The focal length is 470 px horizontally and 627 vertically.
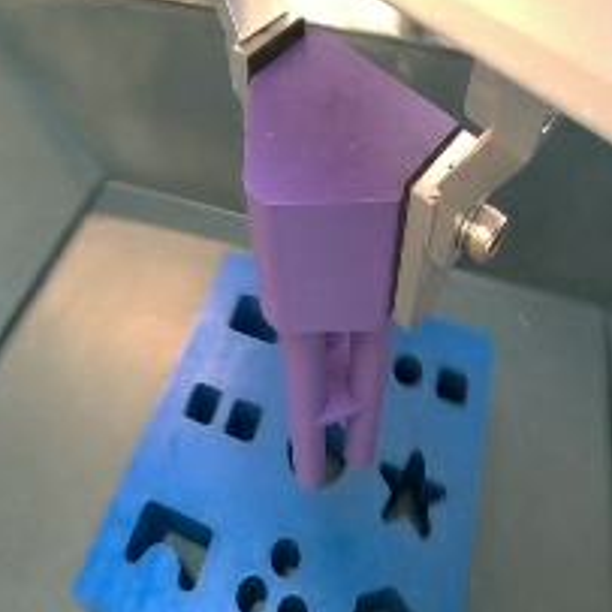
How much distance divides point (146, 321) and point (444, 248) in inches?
14.96

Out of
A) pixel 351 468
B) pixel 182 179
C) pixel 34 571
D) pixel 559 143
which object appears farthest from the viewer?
pixel 182 179

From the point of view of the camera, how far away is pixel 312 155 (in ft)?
0.377

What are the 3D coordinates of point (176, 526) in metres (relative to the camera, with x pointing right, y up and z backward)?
(-0.089, -0.114, -0.322)

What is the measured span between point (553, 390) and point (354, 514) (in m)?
0.208

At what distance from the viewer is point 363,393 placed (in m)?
0.182

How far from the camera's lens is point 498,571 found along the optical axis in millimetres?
326

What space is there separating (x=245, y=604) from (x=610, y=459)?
293 mm

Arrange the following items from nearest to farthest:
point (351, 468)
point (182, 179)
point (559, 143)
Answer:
1. point (351, 468)
2. point (559, 143)
3. point (182, 179)

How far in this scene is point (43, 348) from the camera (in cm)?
43.2

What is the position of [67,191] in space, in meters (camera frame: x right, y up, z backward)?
(-0.256, 0.092, -0.512)

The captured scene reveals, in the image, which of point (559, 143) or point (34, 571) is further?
point (559, 143)

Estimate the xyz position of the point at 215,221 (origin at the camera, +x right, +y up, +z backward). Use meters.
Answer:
(-0.095, 0.067, -0.503)

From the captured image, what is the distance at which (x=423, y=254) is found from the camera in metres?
0.113

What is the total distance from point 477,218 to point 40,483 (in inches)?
15.06

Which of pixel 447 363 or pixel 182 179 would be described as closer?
pixel 447 363

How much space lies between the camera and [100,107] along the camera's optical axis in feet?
1.608

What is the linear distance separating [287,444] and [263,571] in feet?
0.217

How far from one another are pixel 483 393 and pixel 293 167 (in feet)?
0.887

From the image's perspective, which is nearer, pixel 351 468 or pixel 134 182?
pixel 351 468

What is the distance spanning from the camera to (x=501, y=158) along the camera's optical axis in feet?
0.317

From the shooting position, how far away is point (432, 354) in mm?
354

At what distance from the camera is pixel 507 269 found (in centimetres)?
44.1
